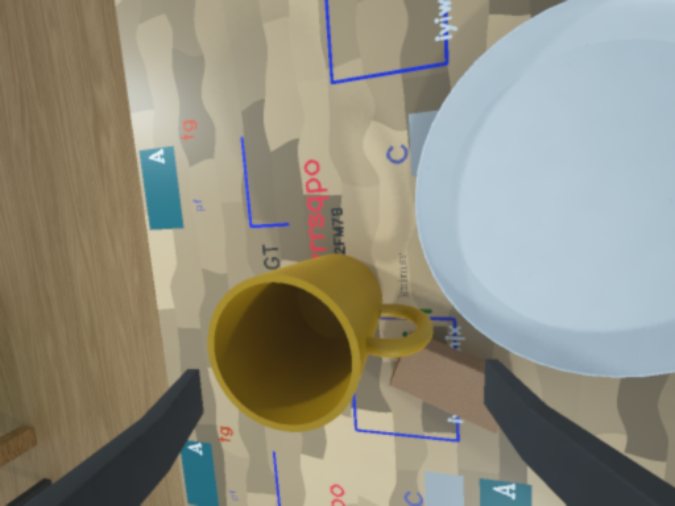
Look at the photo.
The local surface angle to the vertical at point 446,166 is 69°.
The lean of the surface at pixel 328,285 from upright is 2°.
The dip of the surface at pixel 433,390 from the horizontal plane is 0°.
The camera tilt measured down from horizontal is 72°.
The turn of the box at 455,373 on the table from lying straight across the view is 19°.
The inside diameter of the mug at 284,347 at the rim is 0.080 meters.
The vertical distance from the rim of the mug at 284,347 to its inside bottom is 0.110 meters.
